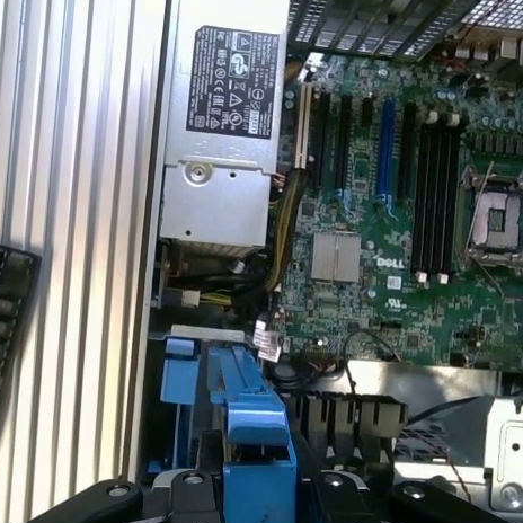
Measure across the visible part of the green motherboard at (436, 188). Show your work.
Actual span: about 28.4 cm
Edges: (424, 364), (445, 63)
Span in the image = sqrt((445 - 424)^2 + (364 - 63)^2) = 302 px
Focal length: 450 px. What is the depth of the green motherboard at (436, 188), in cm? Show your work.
Distance from the camera = focal length * actual span / span in the image = 450 * 28.4 / 302 = 42.3 cm
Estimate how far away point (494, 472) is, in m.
0.330
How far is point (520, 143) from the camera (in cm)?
41.6
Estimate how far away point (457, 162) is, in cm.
41.2
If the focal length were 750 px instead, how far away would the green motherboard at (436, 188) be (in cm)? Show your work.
Distance from the camera = focal length * actual span / span in the image = 750 * 28.4 / 302 = 70.5 cm
